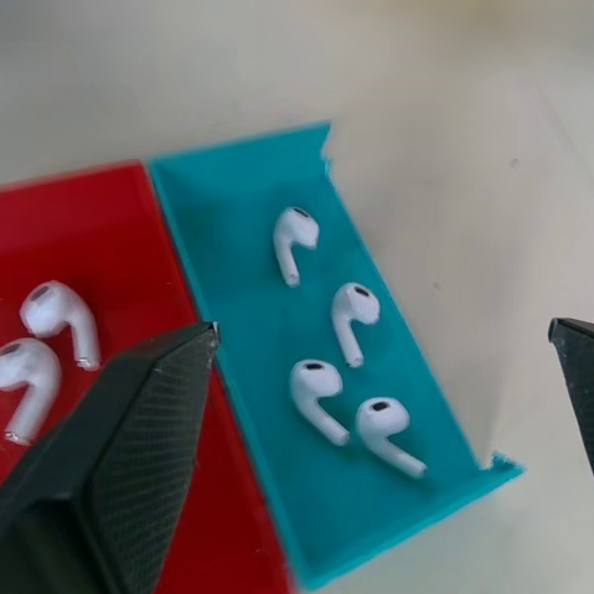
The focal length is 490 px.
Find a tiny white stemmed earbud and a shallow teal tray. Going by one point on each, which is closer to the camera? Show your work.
Tiny white stemmed earbud: at (382, 418), depth ≈ 19.0 cm
Shallow teal tray: at (272, 321), depth ≈ 21.5 cm
Comparison: 19.0 < 21.5
Answer: tiny white stemmed earbud
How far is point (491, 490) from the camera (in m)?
0.180
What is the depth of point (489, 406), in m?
0.213
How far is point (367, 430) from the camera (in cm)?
18.9
